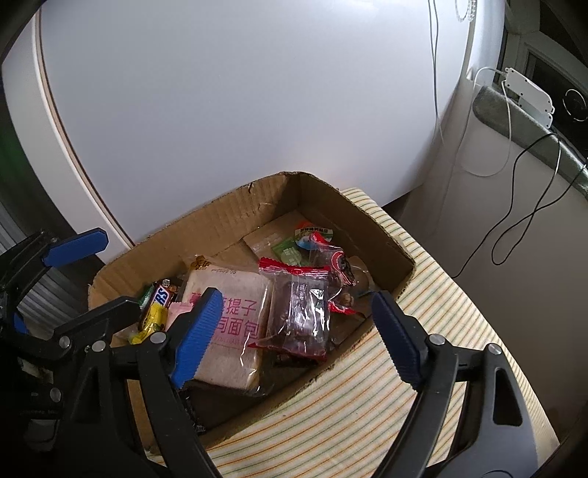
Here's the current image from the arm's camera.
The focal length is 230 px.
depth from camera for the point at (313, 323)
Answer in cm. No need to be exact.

14

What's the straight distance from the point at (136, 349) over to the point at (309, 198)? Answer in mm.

224

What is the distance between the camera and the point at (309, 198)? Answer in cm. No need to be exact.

26

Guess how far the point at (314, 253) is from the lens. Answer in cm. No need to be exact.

21

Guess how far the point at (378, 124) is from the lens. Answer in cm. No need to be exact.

29

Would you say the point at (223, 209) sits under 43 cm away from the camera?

yep

